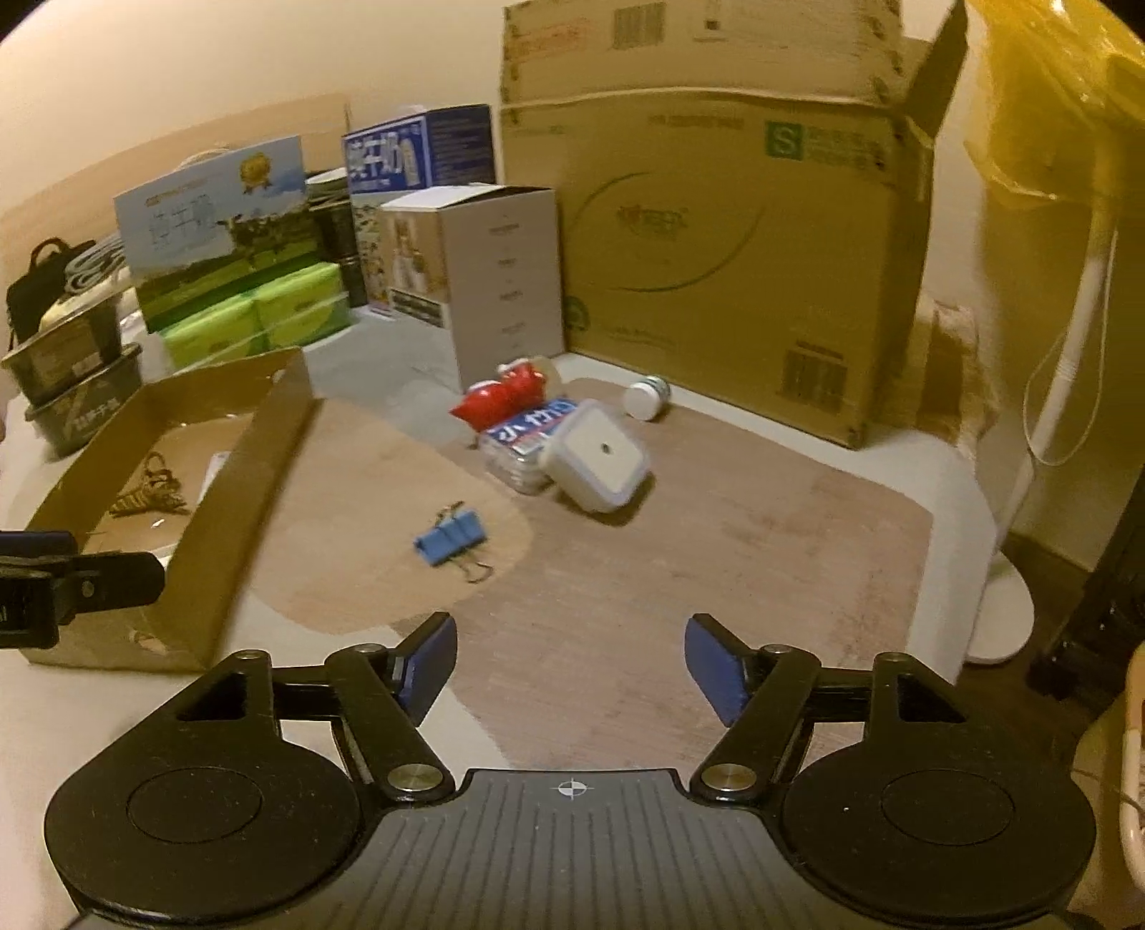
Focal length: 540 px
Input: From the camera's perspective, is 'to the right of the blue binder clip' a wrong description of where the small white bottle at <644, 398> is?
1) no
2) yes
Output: 1
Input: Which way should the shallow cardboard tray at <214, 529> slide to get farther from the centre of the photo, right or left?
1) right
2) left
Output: 2
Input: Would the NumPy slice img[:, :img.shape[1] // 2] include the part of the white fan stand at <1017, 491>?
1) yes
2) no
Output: 2
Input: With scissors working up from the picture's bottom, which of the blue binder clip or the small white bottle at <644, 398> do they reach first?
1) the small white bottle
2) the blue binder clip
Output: 2
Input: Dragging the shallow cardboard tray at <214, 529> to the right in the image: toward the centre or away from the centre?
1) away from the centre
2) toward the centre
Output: 2
